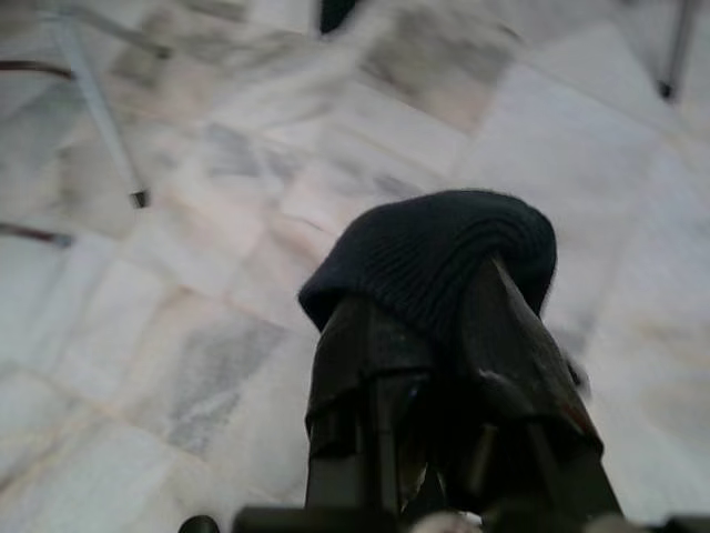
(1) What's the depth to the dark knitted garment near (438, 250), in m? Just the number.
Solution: 0.068
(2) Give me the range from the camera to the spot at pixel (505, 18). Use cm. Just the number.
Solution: 100.9
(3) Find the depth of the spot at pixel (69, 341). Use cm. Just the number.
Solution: 84.9
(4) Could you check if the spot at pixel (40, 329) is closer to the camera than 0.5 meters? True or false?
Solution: false
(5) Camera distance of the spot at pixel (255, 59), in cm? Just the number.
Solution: 107.1
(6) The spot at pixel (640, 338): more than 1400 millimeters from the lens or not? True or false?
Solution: false
